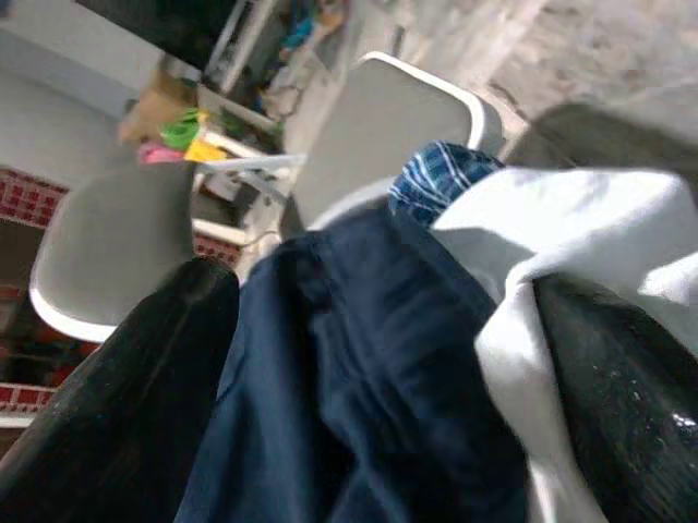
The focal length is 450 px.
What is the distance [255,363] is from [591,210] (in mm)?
124

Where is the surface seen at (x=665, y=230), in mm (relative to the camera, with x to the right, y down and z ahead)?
(73, -7, 102)

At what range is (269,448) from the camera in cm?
13.3

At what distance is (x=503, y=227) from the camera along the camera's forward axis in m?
0.172

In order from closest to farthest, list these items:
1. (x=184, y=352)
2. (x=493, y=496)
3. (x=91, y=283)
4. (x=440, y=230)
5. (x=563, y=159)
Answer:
(x=184, y=352)
(x=493, y=496)
(x=440, y=230)
(x=91, y=283)
(x=563, y=159)

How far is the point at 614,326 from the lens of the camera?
0.071 metres

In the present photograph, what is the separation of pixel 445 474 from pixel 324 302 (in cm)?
8.2

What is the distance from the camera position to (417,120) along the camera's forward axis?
572 mm

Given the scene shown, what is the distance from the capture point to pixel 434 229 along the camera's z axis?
0.212 m

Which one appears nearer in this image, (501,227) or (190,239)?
(501,227)

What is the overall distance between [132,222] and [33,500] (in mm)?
650

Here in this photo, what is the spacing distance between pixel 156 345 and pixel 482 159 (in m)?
0.189

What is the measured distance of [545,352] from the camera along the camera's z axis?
87 millimetres

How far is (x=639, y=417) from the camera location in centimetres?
6.4

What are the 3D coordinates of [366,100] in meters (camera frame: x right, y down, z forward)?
(0.023, -0.252, 0.694)

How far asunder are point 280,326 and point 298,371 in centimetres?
2.3

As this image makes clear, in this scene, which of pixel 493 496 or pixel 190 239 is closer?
pixel 493 496

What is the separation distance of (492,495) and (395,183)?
0.191 m

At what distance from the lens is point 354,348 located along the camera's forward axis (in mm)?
147

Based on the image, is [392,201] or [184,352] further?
[392,201]

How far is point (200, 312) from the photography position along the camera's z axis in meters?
0.078

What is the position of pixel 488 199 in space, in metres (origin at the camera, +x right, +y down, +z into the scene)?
(0.058, -0.026, 0.189)

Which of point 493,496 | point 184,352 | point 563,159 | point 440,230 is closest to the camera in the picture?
point 184,352
